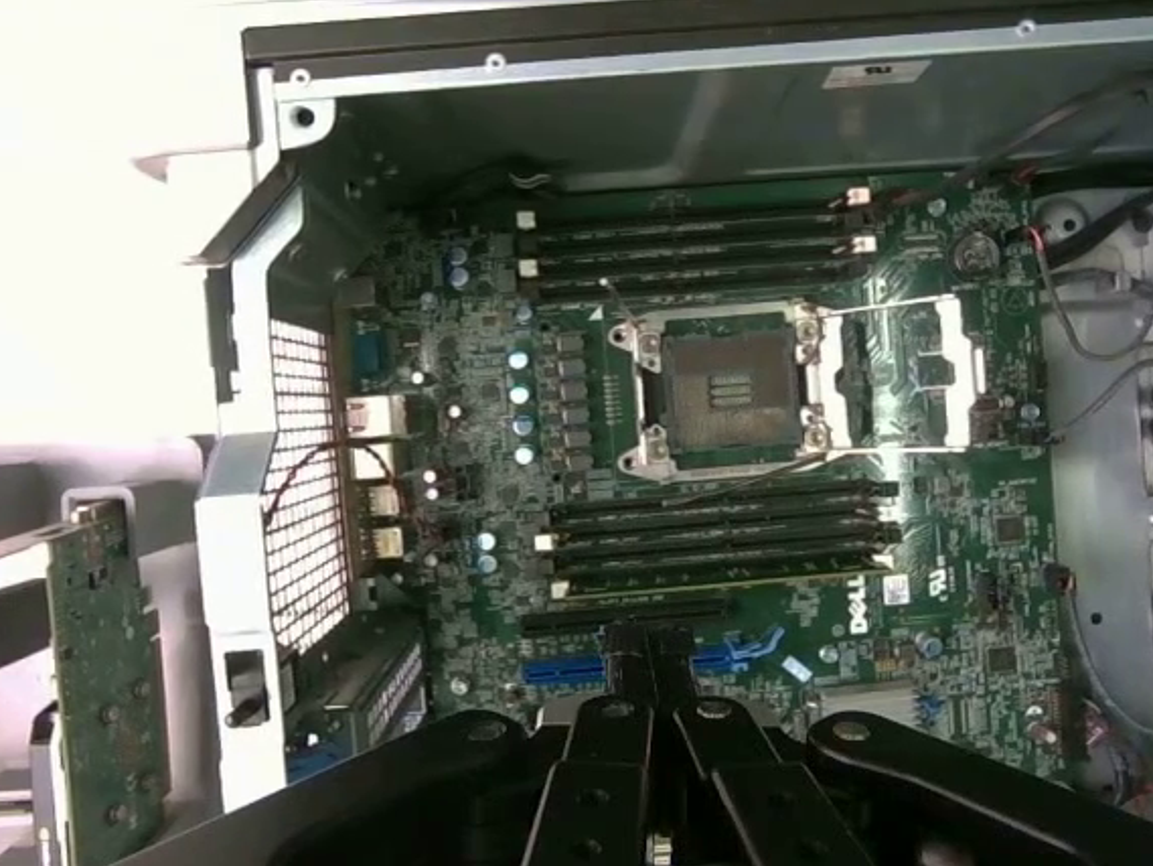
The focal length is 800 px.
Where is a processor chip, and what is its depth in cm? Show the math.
Position in the image: (730, 384)
Opposite edges: (665, 397), (797, 387)
Span in the image = √((797 − 665)² + (397 − 387)²) = 132 px
Actual span ≈ 5.8 cm
Distance = focal length × actual span ÷ span in the image = 800 × 5.8 ÷ 132 = 35.2 cm
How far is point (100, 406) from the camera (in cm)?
37.0
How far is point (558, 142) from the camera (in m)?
0.29
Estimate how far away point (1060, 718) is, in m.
0.36
